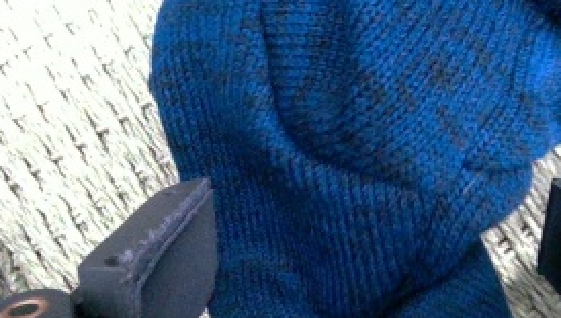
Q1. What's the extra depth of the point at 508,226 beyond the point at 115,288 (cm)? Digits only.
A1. 10.2

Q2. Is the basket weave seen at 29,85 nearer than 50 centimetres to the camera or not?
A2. Yes

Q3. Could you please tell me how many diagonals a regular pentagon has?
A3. Five diagonals

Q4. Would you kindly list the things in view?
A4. Blue knitted fabric, dark gripper fingers, pale woven surface

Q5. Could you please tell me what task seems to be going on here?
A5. The gripper seems to be getting ready to pick up a piece of blue knitted fabric.

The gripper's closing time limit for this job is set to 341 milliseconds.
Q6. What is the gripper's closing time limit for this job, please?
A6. The gripper's closing time limit is 341 milliseconds.

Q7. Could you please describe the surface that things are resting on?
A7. A pale, woven-textured surface

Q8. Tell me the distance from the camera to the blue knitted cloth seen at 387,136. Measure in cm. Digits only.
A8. 10.1

